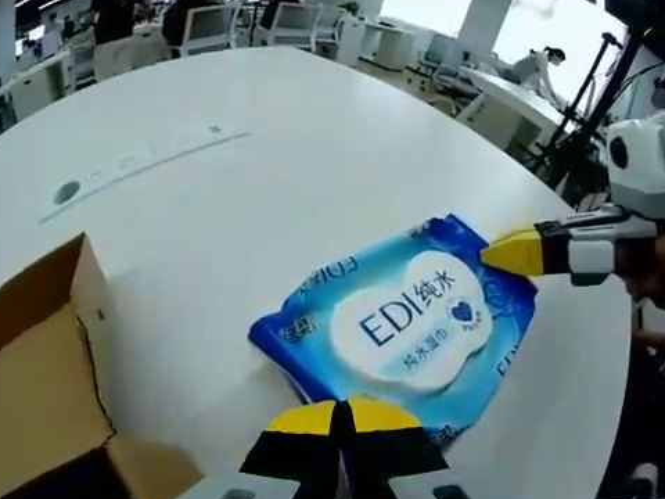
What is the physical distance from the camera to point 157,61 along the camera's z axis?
1.918 meters

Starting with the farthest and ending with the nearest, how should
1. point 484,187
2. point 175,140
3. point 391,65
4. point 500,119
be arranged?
point 391,65, point 500,119, point 484,187, point 175,140

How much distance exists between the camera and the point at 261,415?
0.483ft

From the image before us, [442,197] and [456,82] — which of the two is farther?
[456,82]

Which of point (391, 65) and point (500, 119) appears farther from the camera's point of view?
point (391, 65)

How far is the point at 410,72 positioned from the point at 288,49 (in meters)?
4.174

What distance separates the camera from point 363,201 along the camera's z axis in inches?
11.49

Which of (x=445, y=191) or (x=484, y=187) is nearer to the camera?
(x=445, y=191)

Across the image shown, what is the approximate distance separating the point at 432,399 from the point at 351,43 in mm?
4354

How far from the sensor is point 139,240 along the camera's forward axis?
21.3 cm

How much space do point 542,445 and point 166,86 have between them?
0.772m

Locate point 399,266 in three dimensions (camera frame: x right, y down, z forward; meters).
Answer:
(0.041, 0.010, 0.176)

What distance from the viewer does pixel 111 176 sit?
261 mm

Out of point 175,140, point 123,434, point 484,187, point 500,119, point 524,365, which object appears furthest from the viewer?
point 500,119

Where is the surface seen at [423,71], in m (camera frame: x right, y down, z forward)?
(1.340, -2.743, 3.723)

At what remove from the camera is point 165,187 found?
260mm

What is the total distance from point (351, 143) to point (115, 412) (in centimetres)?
38.0

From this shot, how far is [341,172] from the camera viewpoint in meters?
0.320

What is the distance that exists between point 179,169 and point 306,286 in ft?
0.756

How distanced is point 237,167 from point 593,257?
0.323 m

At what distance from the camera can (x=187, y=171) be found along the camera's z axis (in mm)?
282

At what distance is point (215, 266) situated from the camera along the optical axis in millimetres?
211

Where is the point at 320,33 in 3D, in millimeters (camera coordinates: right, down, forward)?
(-169, -2635, 2865)
